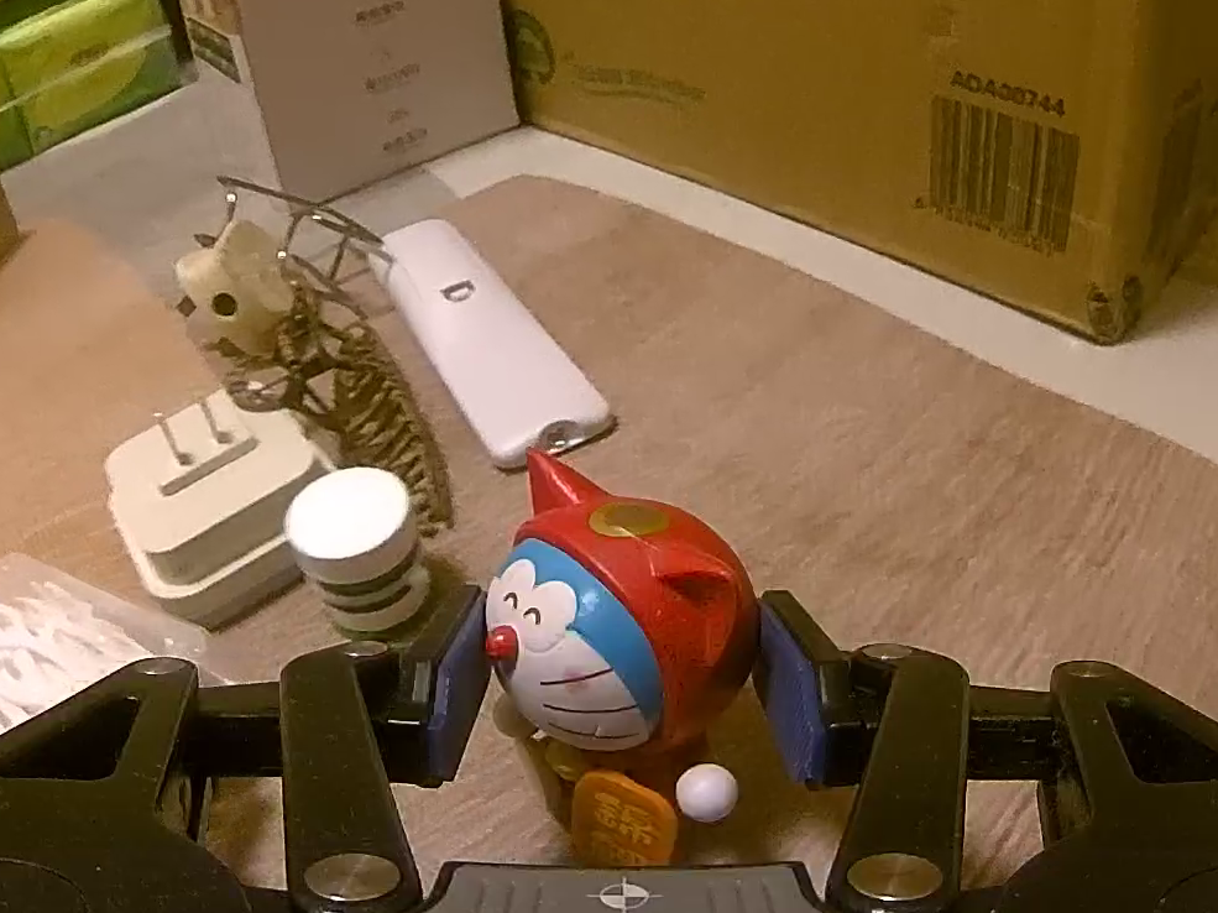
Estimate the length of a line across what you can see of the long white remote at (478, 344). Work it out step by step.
Physical size ≈ 3.7 cm
Endpoints: (437, 370), (529, 312)
Size in pixels = √((529 - 437)² + (370 - 312)²) = 109 px
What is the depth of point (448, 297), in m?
0.32
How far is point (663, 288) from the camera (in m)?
0.33
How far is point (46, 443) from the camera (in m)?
0.29
